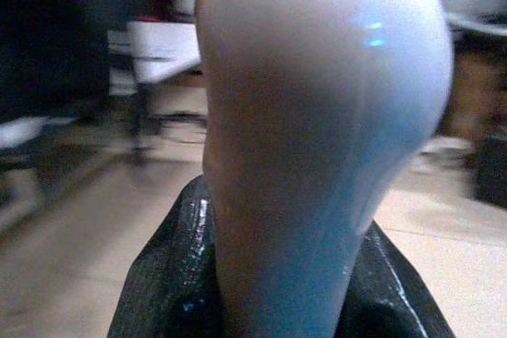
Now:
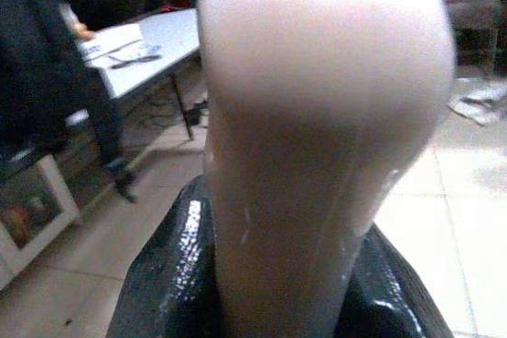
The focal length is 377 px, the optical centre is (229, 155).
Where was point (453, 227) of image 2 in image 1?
hidden
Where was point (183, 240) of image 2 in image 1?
on the gripper
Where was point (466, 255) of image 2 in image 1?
hidden
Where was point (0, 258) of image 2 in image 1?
out of view
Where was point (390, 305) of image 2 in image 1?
on the gripper
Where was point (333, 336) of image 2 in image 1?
on the gripper
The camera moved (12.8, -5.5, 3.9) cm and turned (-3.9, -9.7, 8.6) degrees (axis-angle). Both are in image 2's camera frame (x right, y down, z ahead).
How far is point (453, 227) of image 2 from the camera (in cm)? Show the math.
In image 1: hidden, so can't triangulate
Depth by eye ≈ 105.8 cm
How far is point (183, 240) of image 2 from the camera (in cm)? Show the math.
In image 1: it moves with the camera, so can't triangulate
Depth by eye ≈ 6.1 cm
